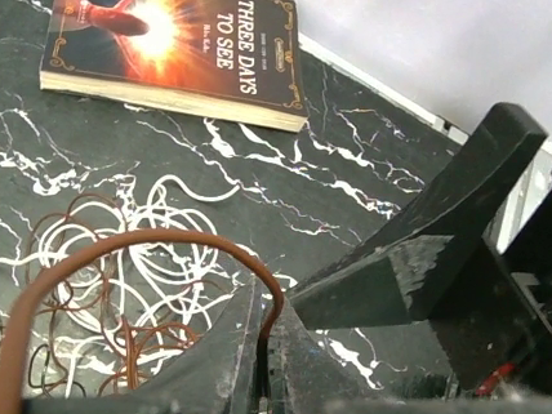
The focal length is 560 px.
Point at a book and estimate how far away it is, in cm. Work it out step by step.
Pixel: (172, 40)
Edge pixels: (52, 18), (299, 61)
Span in the image = √((299 − 52)² + (61 − 18)²) = 251 px
Actual span ≈ 20.6 cm
Distance from the camera = focal length × actual span ÷ span in the image = 560 × 20.6 ÷ 251 = 46.0 cm
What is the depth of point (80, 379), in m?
0.350
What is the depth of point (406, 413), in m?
0.034
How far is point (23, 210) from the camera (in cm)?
37.9
